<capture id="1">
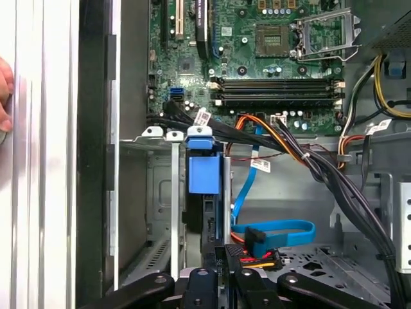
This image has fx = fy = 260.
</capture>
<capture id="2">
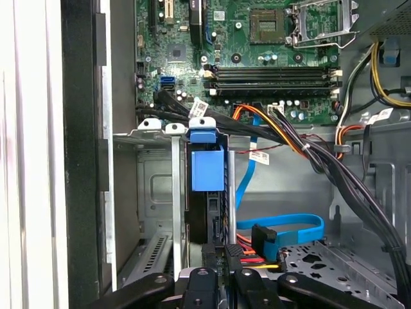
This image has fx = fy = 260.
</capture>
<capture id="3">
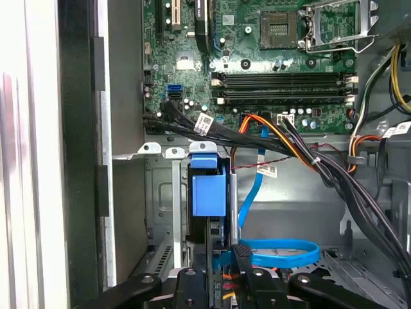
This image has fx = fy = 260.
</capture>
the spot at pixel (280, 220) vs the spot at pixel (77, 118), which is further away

the spot at pixel (280, 220)

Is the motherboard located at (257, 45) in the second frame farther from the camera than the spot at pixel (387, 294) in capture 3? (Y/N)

Y

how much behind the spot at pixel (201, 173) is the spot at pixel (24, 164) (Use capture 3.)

6.7 inches

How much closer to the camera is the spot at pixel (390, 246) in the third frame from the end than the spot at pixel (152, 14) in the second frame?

4.1 inches

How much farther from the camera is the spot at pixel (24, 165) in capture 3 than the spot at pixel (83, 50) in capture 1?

6.5 inches

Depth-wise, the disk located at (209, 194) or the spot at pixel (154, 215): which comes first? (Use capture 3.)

the disk located at (209, 194)

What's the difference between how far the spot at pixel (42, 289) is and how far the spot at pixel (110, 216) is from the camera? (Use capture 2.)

6.7 inches

